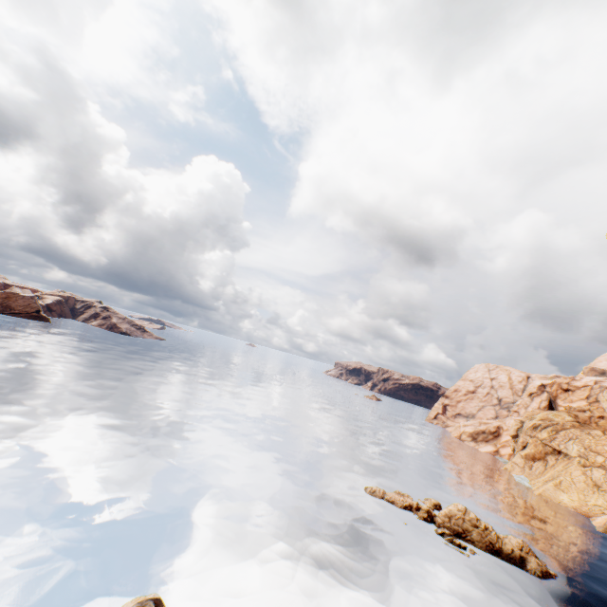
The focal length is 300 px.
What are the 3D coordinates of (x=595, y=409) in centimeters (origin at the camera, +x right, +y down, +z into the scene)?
(6576, 2385, 6844)

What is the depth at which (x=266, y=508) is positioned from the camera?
26000 mm

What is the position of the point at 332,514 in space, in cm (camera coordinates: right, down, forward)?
(267, 1950, 2805)

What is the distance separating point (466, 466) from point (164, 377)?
64843 millimetres

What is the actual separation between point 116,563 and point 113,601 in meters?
2.45

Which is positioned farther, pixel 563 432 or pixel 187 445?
pixel 563 432

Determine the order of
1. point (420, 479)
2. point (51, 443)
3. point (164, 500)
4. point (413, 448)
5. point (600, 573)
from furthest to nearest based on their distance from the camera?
point (413, 448), point (420, 479), point (600, 573), point (51, 443), point (164, 500)

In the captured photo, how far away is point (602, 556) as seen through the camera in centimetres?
3506

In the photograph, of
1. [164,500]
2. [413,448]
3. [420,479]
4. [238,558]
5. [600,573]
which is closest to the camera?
[238,558]

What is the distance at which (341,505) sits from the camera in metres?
30.3

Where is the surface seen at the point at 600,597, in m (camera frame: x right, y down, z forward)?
(25.76, 25.52, 26.30)

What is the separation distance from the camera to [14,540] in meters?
16.4

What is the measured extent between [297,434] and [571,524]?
40659mm

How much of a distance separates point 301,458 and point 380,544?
53.1ft

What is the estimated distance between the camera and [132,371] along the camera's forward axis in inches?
2520

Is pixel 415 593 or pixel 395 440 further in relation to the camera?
pixel 395 440

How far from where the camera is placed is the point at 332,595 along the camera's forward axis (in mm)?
18578

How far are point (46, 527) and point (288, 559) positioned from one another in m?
14.9

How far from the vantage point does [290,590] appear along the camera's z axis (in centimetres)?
1808

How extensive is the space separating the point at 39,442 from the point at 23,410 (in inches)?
335

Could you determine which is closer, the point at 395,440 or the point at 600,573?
the point at 600,573

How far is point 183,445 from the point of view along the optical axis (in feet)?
112

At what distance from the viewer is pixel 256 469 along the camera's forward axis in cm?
3325
